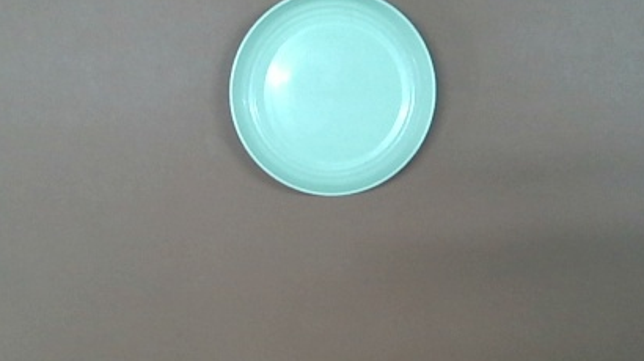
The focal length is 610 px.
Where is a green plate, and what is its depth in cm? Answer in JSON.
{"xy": [330, 91], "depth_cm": 60.9}
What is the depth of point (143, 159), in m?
0.633
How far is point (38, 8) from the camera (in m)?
0.613
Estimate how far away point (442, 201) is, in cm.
62.8
